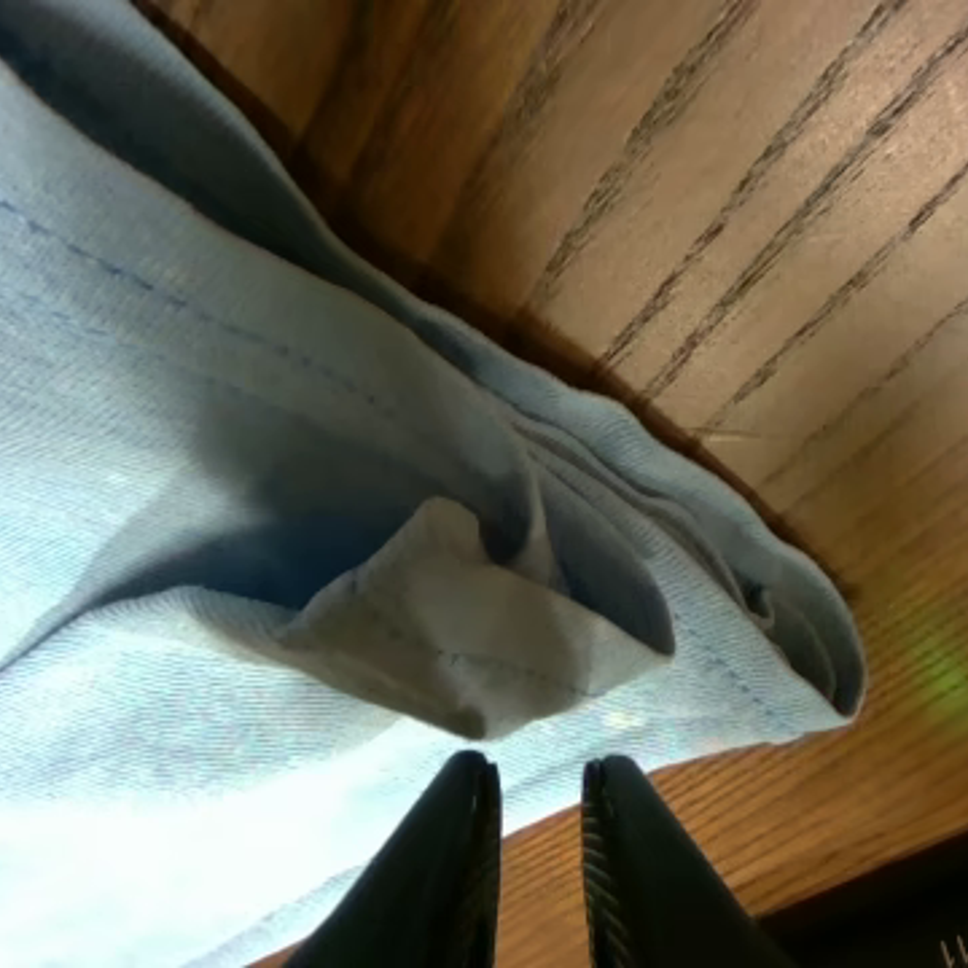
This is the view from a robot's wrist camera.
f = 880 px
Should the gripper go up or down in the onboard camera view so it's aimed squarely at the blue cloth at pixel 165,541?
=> Up
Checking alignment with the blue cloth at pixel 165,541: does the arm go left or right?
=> Left
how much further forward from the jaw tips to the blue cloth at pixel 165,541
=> 0.029 m
